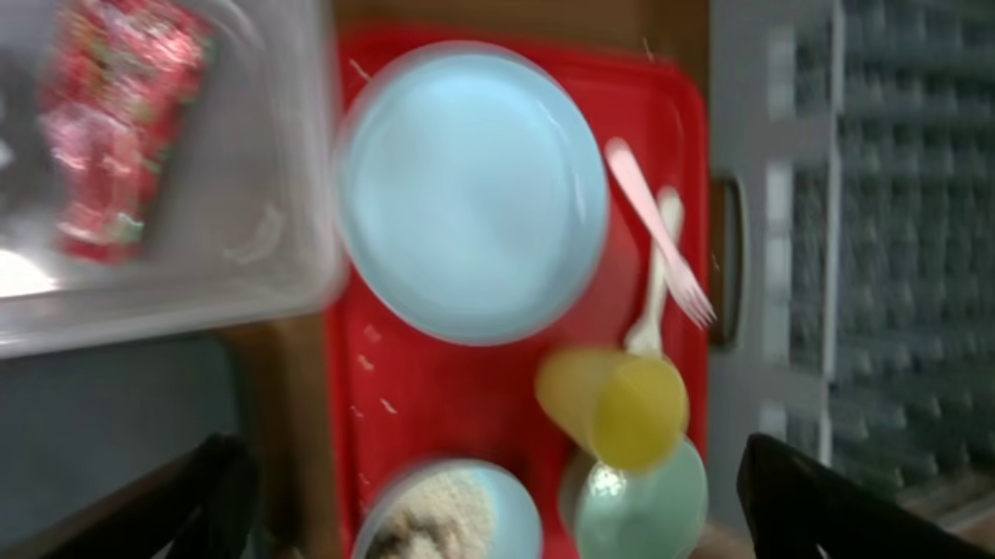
If this photo were printed on thin paper and viewed from the printed side, on which side would the red wrapper be: right or left?
left
If you covered the right half of this photo with your hand, would most of the red wrapper still be visible?
yes
